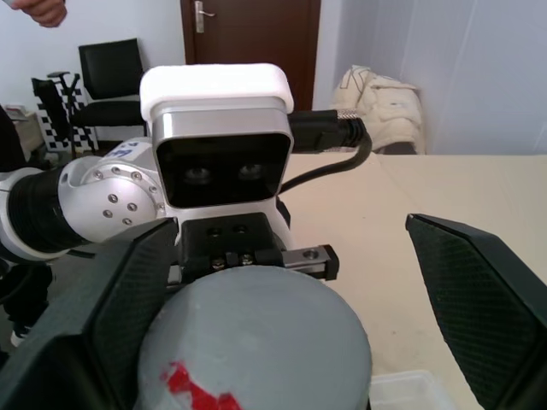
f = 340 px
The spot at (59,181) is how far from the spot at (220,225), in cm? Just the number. 13.9
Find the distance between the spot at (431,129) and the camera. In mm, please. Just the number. 1065
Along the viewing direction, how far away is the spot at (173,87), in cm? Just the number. 10.2
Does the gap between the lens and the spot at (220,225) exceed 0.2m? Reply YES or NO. NO.
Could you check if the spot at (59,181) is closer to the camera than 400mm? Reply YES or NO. YES.
